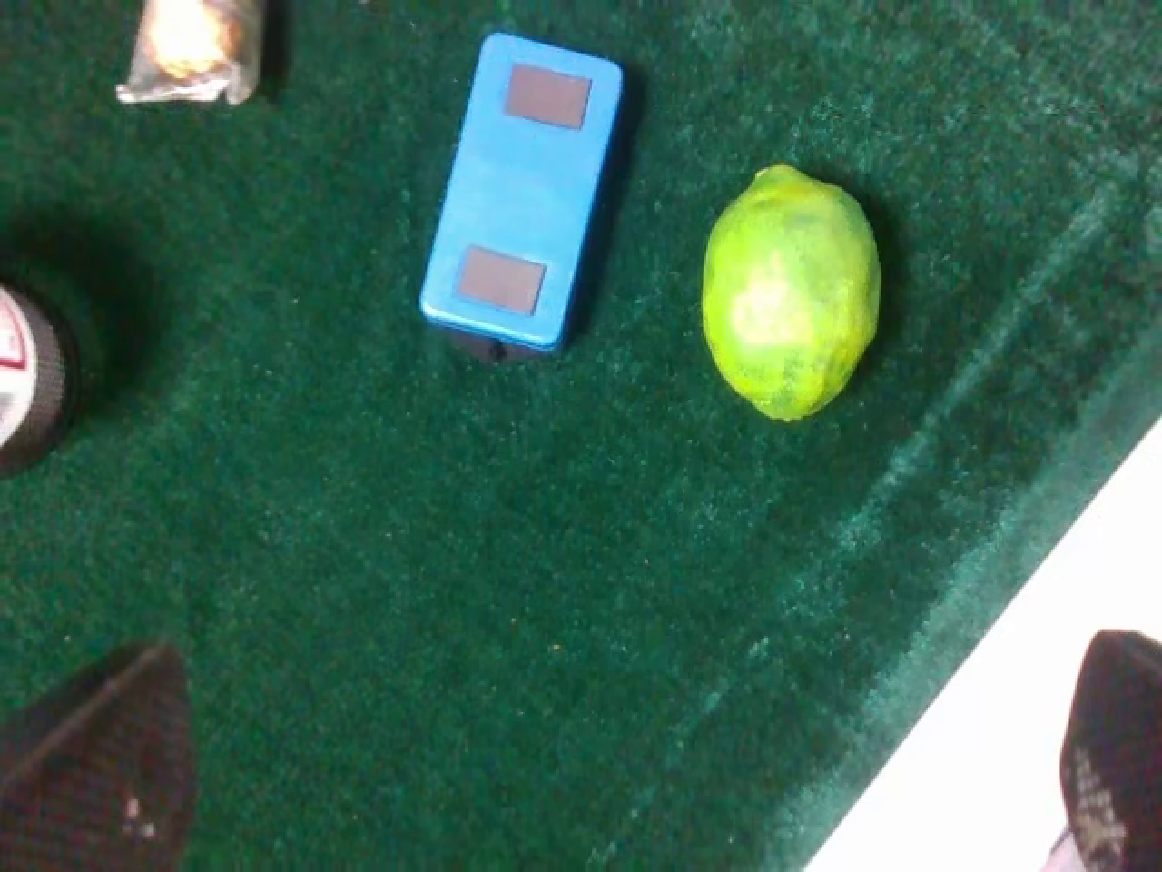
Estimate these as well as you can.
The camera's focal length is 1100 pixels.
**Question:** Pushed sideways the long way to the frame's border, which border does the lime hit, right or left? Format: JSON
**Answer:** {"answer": "left"}

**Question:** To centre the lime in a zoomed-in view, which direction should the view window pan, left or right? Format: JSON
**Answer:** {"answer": "right"}

